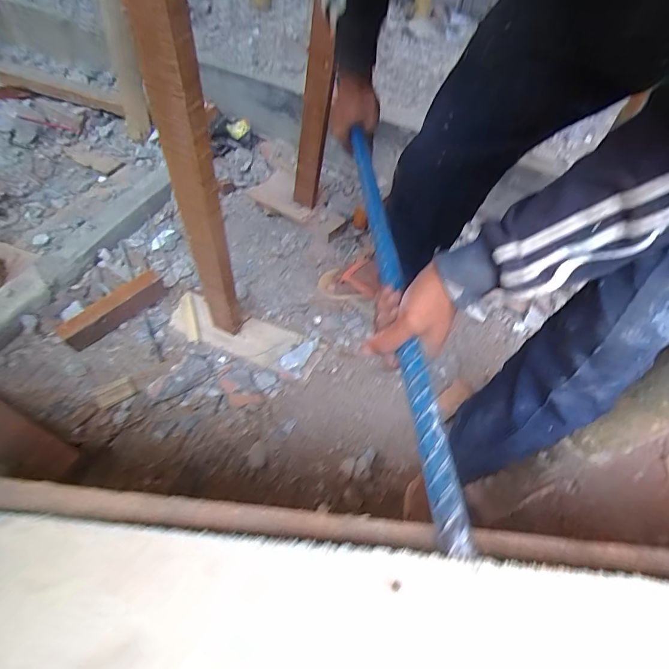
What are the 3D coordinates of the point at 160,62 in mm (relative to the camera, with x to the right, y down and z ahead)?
(-171, -268, 380)

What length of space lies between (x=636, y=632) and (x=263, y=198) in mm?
1057

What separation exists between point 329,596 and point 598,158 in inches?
13.87

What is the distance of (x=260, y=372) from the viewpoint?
745mm

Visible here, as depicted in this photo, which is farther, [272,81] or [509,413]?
[272,81]

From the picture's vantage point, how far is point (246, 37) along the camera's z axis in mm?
1214

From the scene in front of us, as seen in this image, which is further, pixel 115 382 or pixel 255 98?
pixel 255 98

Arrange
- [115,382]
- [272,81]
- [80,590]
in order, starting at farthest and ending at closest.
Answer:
[272,81]
[115,382]
[80,590]

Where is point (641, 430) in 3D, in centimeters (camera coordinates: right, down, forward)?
(32.7, 10.2, 41.1)

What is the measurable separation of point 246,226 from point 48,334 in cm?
49.8

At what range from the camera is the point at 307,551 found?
0.763 ft

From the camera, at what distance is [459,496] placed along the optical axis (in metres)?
0.260

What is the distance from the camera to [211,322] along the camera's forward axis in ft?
2.596

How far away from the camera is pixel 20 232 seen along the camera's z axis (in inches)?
30.09

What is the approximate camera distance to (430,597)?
0.222 m

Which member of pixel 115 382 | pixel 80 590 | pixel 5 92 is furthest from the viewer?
pixel 5 92

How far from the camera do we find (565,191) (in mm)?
291

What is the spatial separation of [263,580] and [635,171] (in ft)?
1.152

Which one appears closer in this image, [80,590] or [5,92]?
[80,590]

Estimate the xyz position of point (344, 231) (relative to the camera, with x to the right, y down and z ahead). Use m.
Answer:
(0.026, -0.272, 1.022)

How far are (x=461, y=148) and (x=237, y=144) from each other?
83.6cm

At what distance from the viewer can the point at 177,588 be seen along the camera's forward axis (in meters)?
0.219

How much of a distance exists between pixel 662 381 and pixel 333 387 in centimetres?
51.3
